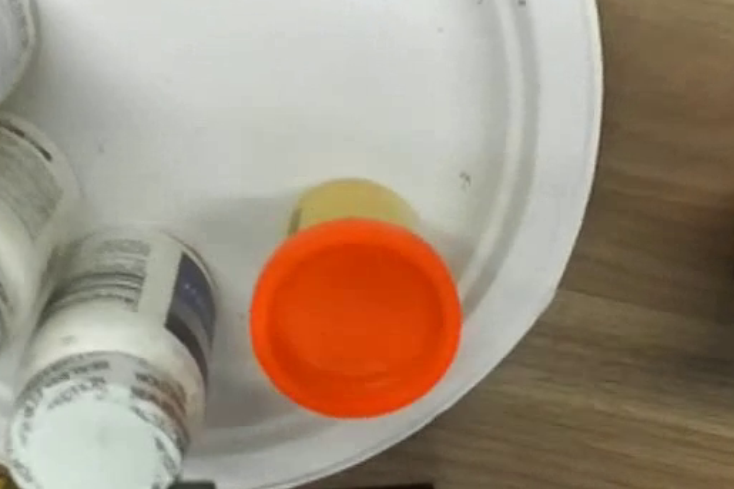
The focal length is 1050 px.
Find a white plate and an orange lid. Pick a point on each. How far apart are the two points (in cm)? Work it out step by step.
White plate: at (268, 29), depth ≈ 26.7 cm
Orange lid: at (357, 320), depth ≈ 24.9 cm
Gap across the image ≈ 7.8 cm
Depth gap = 26.7 - 24.9 = 1.8 cm
Distance = sqrt(gap across the image^2 + depth gap^2) = sqrt(7.8^2 + 1.8^2) = 8.0 cm
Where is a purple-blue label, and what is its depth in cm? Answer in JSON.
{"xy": [188, 307], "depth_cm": 27.0}
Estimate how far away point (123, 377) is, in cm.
23.3
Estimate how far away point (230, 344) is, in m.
0.310
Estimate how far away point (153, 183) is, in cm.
28.8
